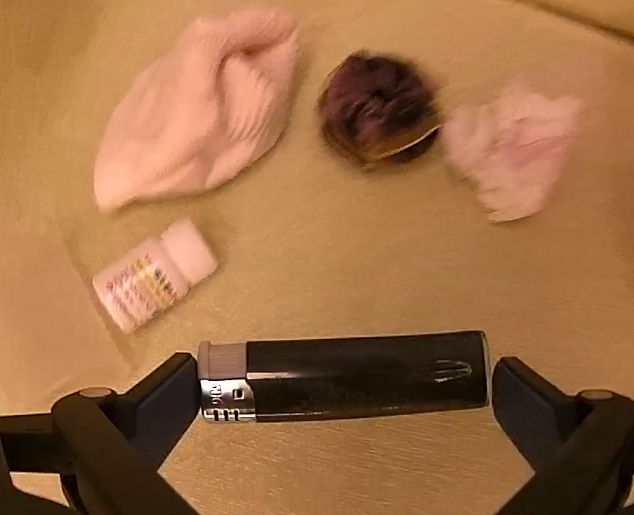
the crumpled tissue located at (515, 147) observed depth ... 0.23 metres
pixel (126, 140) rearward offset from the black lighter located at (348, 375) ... 0.11 metres
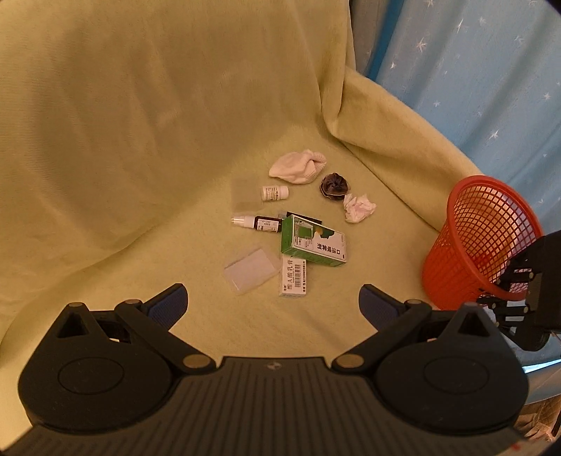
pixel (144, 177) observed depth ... 0.33 metres
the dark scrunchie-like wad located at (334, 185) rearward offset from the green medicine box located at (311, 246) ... 0.09 metres
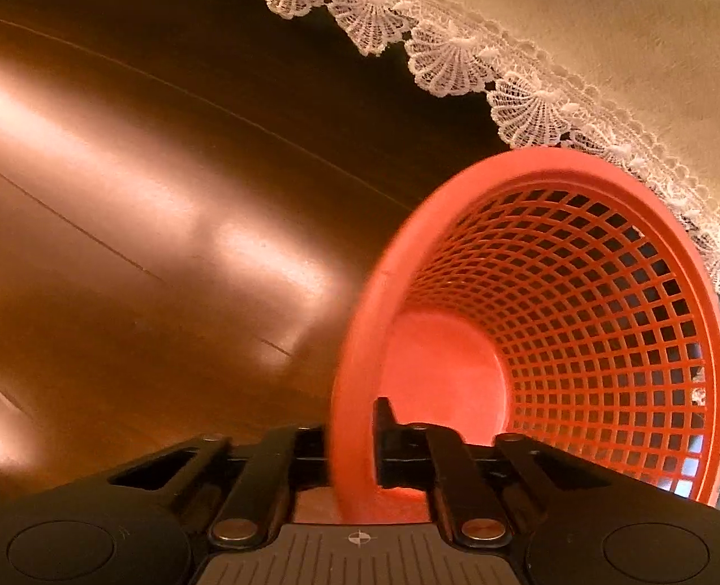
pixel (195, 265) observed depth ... 0.23 metres
